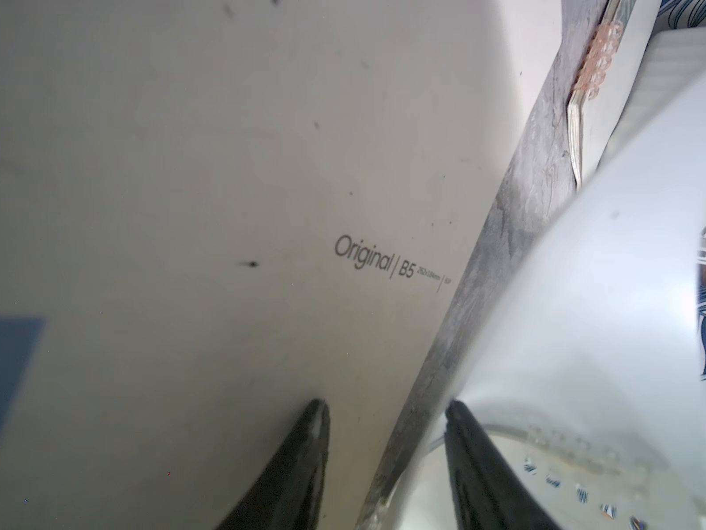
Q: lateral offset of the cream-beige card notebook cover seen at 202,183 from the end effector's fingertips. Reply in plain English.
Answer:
The left/right displacement of the cream-beige card notebook cover seen at 202,183 relative to the tool tip is 1.3 in left.
